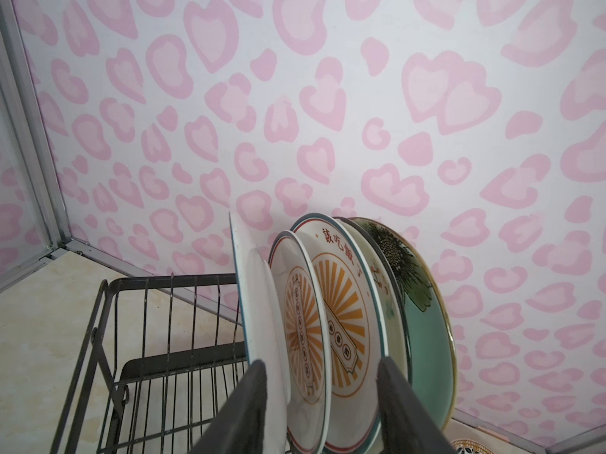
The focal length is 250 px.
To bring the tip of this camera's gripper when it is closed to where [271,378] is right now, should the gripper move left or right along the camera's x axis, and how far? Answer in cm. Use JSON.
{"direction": "left", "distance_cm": 2.3}

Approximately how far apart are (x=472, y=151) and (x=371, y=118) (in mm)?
138

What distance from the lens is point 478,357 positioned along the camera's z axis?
1.551ft

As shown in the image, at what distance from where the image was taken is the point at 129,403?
403mm

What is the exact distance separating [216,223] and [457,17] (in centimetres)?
44.3

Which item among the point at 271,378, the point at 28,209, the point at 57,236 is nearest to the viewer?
the point at 271,378

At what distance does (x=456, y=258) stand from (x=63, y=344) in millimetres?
649

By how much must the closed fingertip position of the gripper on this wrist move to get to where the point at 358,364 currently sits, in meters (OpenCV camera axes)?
(0.040, 0.056, 0.115)

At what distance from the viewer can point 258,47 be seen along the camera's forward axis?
0.331 m

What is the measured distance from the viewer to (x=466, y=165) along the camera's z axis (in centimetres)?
32.9

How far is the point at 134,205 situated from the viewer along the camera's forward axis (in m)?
0.512

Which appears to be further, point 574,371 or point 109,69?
point 574,371

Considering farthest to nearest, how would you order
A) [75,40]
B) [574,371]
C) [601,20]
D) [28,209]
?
[28,209], [574,371], [75,40], [601,20]

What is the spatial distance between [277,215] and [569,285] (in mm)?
470

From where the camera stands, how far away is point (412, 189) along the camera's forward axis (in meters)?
0.362

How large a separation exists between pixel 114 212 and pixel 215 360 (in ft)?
1.124

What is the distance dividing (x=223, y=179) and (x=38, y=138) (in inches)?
13.16

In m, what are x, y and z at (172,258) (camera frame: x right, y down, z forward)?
(-0.273, 0.063, 0.558)

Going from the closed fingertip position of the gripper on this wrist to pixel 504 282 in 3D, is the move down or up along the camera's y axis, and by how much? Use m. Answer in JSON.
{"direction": "down", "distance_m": 0.032}

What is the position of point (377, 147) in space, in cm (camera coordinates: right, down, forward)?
(10.4, -10.4, 34.9)

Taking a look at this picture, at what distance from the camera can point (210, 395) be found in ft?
1.399

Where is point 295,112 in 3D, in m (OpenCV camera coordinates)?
(-0.008, -0.149, 0.356)

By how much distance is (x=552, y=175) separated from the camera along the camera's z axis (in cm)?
30.6

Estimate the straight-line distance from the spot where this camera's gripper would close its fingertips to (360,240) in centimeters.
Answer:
12.1

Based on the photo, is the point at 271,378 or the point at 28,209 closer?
the point at 271,378

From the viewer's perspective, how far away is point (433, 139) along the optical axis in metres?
0.325

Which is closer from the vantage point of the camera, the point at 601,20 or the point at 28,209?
the point at 601,20
